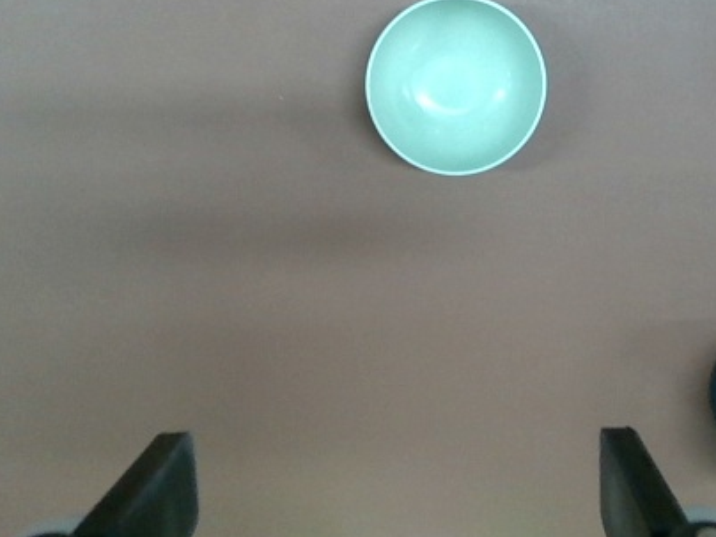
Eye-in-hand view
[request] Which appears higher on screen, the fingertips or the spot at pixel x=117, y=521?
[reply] The fingertips.
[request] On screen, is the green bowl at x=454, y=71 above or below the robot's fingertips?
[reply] Above.
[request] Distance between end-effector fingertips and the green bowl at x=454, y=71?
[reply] Approximately 428 millimetres.
